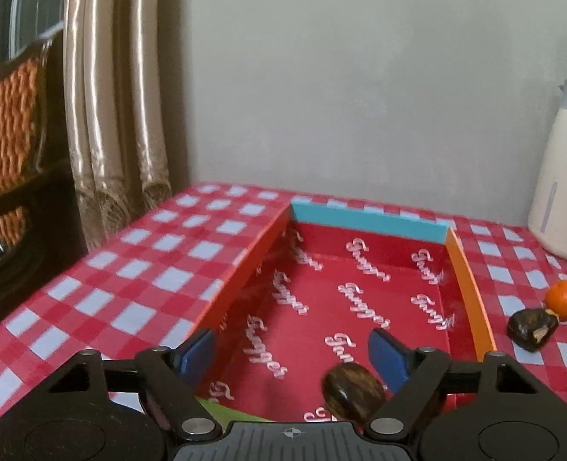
Looking through the camera, the red box near <471, 302> is about 0.195 m away.
Between pixel <414, 19> and pixel <148, 356>, the lens is nearest to pixel <148, 356>.
The distance from pixel <407, 90> to the red box near <471, 302> is 0.387 m.
Pixel <407, 90> has a depth from the camera of 0.457 m.
The depth of pixel <485, 219> exceeds that of pixel <525, 128> by 0.084 m.
